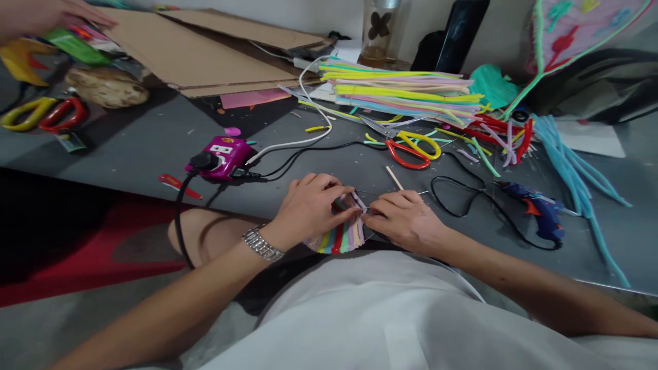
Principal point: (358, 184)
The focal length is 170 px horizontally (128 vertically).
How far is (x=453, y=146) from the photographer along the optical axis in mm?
368

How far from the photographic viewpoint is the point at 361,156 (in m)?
0.336

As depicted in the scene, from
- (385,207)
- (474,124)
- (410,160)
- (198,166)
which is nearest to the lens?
(385,207)

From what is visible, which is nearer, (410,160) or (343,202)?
(343,202)

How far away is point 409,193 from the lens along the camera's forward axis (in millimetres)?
242

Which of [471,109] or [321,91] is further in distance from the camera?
[321,91]

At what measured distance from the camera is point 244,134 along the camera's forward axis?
1.101 feet

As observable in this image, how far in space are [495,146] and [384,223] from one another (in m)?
0.368

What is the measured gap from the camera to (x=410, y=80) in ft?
1.193

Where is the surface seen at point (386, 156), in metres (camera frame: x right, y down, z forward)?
(0.056, -0.074, 0.337)

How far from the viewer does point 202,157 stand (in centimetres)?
26.2

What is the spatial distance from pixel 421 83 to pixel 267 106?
1.138 ft

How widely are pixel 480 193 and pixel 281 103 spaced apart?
1.620 feet

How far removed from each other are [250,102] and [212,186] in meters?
0.261

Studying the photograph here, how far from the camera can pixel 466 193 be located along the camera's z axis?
317 millimetres

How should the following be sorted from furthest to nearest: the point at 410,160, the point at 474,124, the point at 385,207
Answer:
1. the point at 474,124
2. the point at 410,160
3. the point at 385,207

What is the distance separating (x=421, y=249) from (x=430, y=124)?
352mm

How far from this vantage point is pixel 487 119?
392mm

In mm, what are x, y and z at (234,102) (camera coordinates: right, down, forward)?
(-272, -236, 368)

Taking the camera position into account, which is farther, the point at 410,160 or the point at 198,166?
the point at 410,160

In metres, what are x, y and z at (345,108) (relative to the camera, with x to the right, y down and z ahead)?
(-0.030, -0.232, 0.388)

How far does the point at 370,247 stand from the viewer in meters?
0.322

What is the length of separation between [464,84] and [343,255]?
53.2 centimetres
